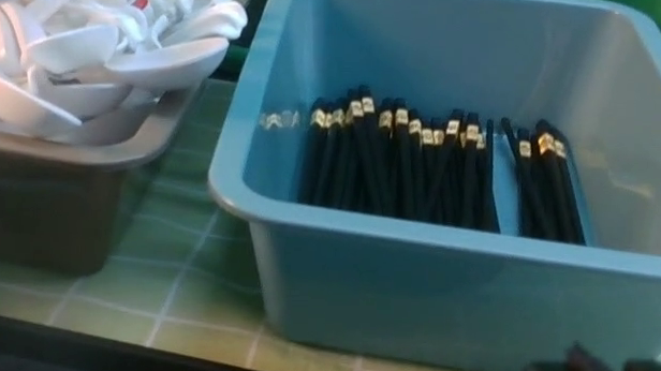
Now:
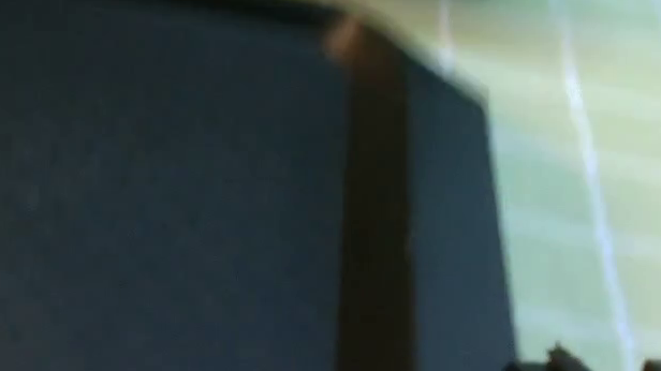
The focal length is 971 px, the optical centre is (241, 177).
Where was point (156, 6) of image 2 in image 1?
out of view
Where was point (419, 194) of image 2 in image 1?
out of view
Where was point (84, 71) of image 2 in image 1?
out of view
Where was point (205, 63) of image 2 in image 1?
out of view
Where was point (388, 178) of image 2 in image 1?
out of view
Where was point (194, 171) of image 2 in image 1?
out of view
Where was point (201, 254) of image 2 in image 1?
out of view
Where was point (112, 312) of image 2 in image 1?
out of view
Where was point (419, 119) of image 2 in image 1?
out of view
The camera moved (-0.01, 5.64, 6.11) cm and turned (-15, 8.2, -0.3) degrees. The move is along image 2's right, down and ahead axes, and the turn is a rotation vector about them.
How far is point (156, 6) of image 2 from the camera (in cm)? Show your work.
Match in image 1: out of view, so can't triangulate
Estimated depth ≈ 36.8 cm
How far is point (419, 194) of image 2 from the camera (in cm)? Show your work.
Match in image 1: out of view, so can't triangulate
Estimated depth ≈ 28.2 cm
